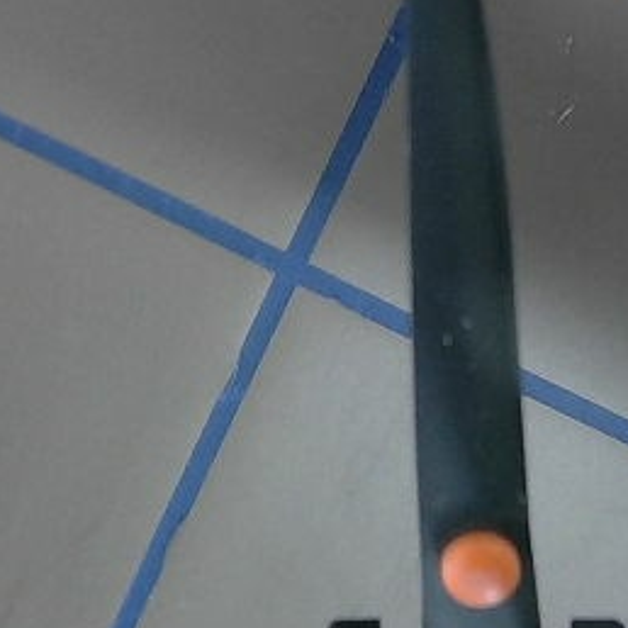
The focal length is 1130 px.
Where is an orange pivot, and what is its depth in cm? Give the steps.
Position in the image: (480, 561)
Edge pixels: (441, 569), (522, 569)
Size in pixels = 522 - 441 = 81 px
Real size ~ 1.0 cm
Distance from the camera = focal length * real size / size in pixels = 1130 * 1.0 / 81 = 14.0 cm
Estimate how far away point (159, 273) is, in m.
0.466
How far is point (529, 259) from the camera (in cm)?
46.8
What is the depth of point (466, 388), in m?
0.135
